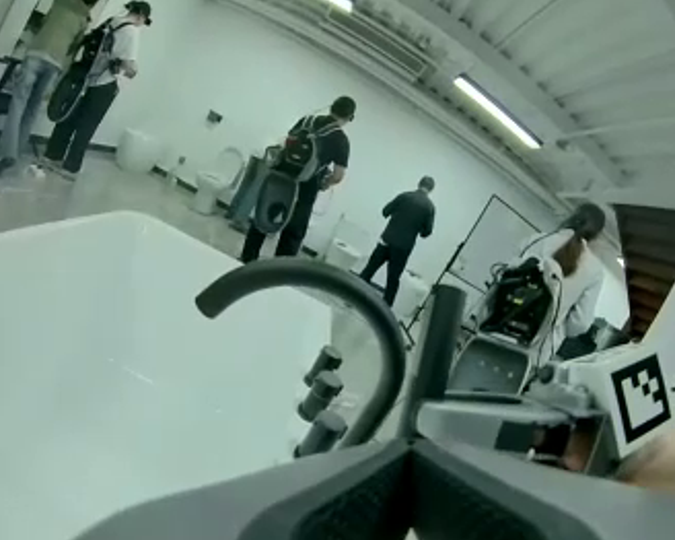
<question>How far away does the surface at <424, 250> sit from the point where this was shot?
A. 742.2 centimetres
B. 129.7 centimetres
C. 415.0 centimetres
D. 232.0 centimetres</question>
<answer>C. 415.0 centimetres</answer>
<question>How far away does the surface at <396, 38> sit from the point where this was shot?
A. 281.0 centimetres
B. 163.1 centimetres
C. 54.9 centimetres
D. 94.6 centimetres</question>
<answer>A. 281.0 centimetres</answer>
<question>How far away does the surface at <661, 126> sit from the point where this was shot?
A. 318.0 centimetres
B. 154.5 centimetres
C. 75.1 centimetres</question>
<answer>B. 154.5 centimetres</answer>
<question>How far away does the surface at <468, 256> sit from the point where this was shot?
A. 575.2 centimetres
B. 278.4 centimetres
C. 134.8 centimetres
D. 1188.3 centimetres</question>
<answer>B. 278.4 centimetres</answer>
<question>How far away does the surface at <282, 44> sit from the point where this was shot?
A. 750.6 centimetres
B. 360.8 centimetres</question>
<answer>B. 360.8 centimetres</answer>
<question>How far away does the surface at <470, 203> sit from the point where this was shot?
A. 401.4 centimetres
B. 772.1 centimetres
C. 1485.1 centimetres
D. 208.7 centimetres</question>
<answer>A. 401.4 centimetres</answer>
